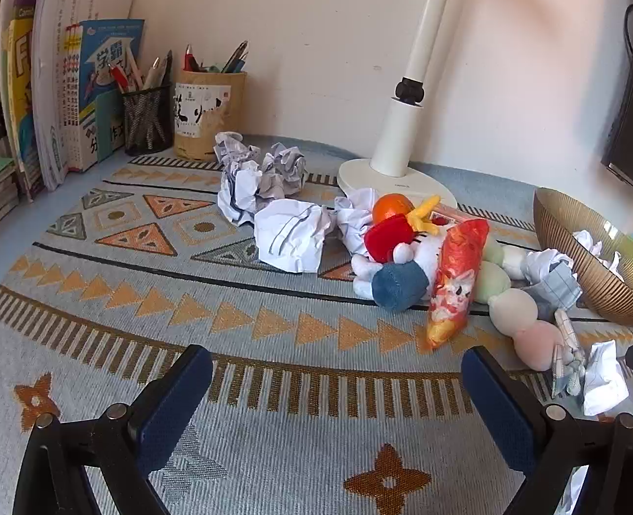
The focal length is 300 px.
How far is the spot at x=408, y=105 from me, looking through this camera? -> 31.4 cm
Find the distance between the spot at x=115, y=203 and the camera. -> 26.0 cm
What is the distance between the spot at x=115, y=203 and the spot at x=330, y=198, measured point to point? -> 23.7 cm
